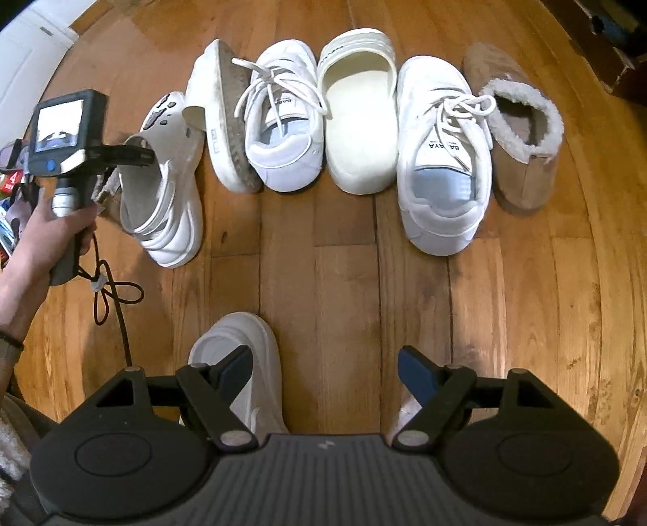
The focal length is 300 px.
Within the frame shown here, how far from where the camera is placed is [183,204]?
0.348 meters

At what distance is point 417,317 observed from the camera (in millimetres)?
292

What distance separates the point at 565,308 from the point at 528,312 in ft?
0.164

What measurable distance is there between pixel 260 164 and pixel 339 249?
0.405 feet

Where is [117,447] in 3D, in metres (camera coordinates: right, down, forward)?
(-0.043, 0.035, 0.045)

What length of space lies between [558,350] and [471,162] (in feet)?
0.712

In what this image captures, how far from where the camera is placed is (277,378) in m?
0.303

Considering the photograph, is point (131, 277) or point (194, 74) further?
point (131, 277)

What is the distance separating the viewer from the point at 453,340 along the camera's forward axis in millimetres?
280

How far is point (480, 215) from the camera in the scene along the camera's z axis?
0.229 m

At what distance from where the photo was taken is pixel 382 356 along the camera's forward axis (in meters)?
0.297

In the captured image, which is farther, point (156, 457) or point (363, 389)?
point (363, 389)

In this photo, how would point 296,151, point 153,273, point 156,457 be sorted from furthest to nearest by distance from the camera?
1. point 153,273
2. point 296,151
3. point 156,457

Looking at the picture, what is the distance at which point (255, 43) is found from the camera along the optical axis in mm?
391

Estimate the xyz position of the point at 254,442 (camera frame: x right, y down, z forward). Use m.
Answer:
(-0.015, 0.034, 0.056)

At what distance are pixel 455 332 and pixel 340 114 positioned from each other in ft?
0.870

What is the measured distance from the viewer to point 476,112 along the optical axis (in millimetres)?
208

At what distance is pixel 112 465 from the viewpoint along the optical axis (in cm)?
3.9

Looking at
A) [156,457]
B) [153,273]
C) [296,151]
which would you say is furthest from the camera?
[153,273]

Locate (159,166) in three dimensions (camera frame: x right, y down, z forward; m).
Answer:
(-0.207, -0.144, 0.322)

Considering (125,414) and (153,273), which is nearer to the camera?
(125,414)

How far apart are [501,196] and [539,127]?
99 millimetres

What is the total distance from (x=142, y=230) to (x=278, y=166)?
0.600 ft
